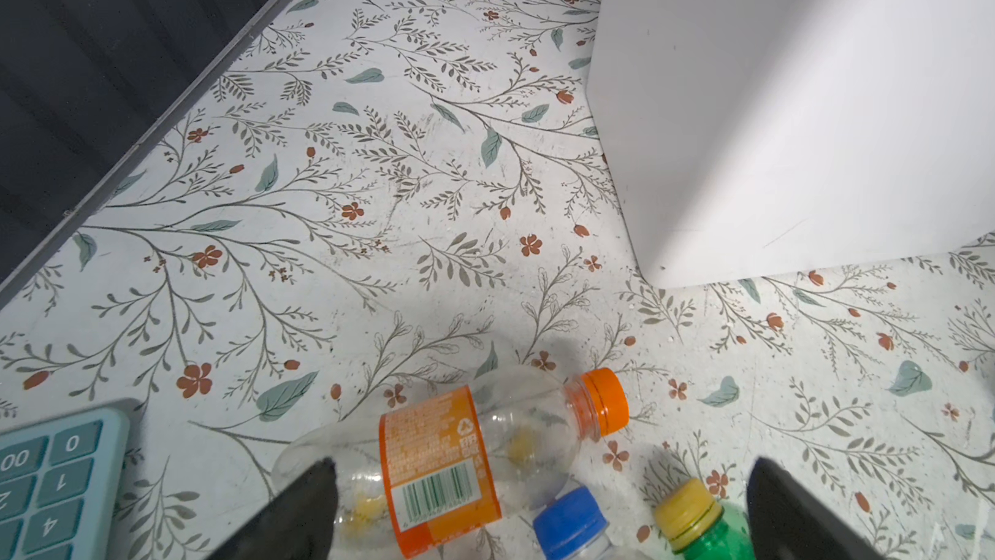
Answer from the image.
Q: How much more must the gripper move forward for its fingers to be level with the blue cap? Tell me briefly.
A: Approximately 4.9 centimeters.
Q: For the next grasp on the green bottle, shift left or shift right? Tell me briefly.
A: Should be right.
Q: How far away along the pointing direction is the green bottle from the gripper fingertips? Tell me briefly.
A: 5.8 centimeters forward.
Q: How far is the blue cap laterally from where the fingertips are? Tell me briefly.
A: 1.4 centimeters to the right, roughly.
Q: up or down in the picture so the gripper points at the blue cap
Answer in a sentence.
A: Go down to aim at the blue cap.
